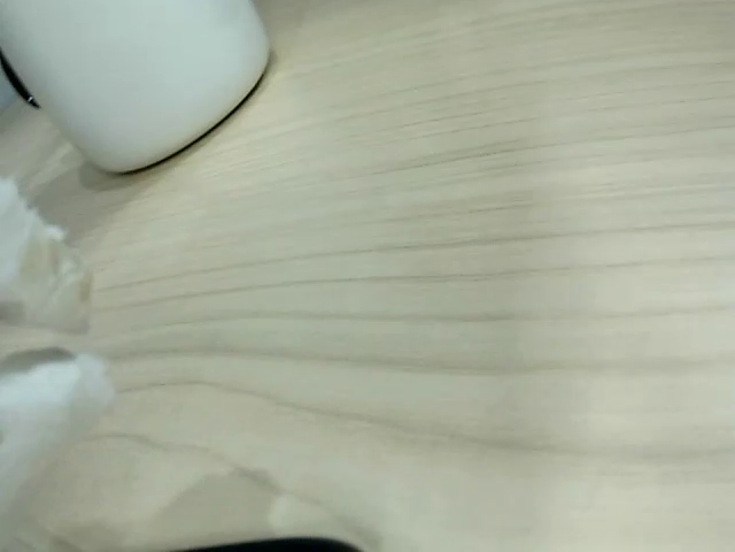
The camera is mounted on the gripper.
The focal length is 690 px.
The distance between the lens and the point at (323,528) is 107 mm.
The 3D distance between the point at (524,167) and the point at (404,308) comes to 41 mm.
Measured point to point, the point at (147,206) and the point at (255,498) are 140 mm apart.
Between the point at (524,167) and the point at (147,206), the one lying at greater depth is the point at (147,206).
Of the point at (353,193) and the point at (404,308), the one farther from the camera is the point at (353,193).
